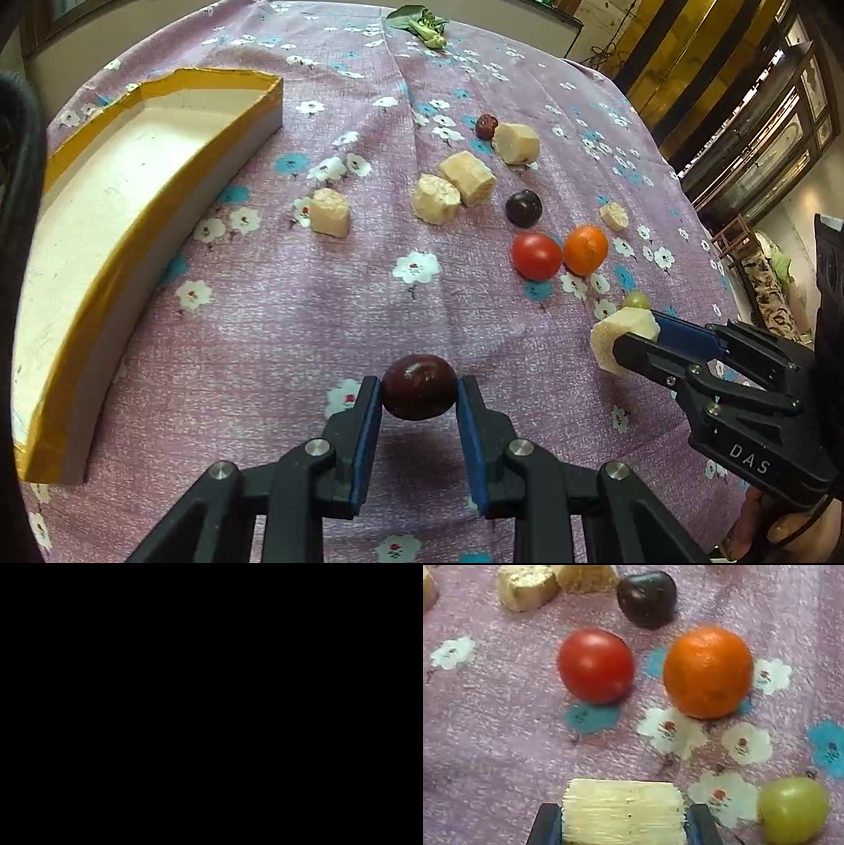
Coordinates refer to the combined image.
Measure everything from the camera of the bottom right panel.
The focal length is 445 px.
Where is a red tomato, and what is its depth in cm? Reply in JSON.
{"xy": [595, 665], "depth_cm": 17.2}
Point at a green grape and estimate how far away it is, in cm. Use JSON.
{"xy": [793, 810], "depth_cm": 13.9}
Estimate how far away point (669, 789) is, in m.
0.123
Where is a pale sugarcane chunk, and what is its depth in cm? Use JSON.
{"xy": [624, 835], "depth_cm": 11.3}
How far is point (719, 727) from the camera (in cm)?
17.6
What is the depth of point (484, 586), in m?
0.232
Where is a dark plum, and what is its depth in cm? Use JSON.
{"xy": [646, 598], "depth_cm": 19.4}
